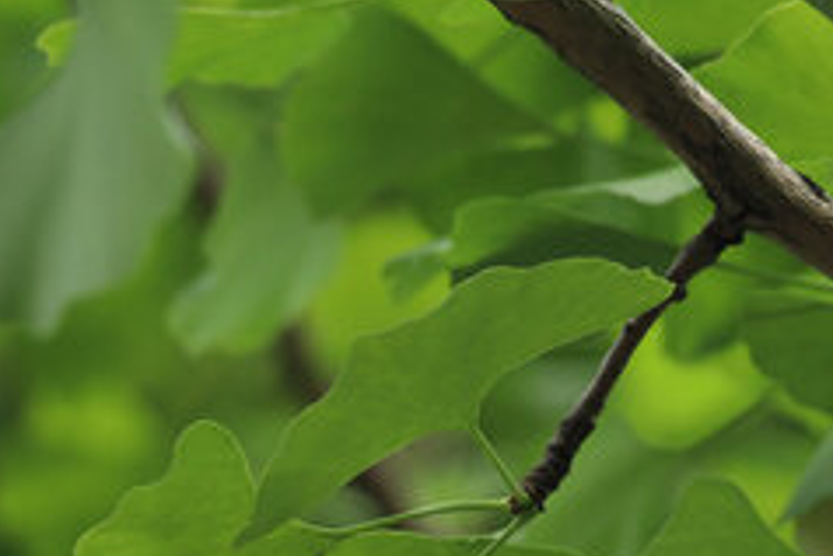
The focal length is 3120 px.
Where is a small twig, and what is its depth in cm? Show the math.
Position in the image: (621, 361)
Endpoints: (516, 512), (726, 215)
Size in pixels = √((726 - 516)² + (512 - 215)²) = 364 px
True size ≈ 5.4 cm
Depth = focal length · true size / size in pixels = 3120 · 5.4 / 364 = 46.3 cm
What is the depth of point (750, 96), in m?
0.48
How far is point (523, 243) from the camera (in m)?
0.50
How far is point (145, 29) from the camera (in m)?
0.35
